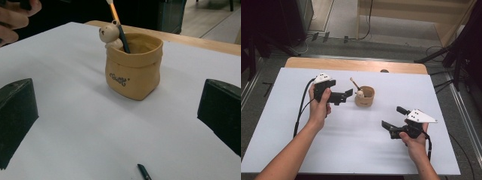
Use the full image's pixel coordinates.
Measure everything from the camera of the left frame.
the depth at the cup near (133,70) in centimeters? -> approx. 21.1 centimeters
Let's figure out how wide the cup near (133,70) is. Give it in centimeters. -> approx. 7.7 centimeters
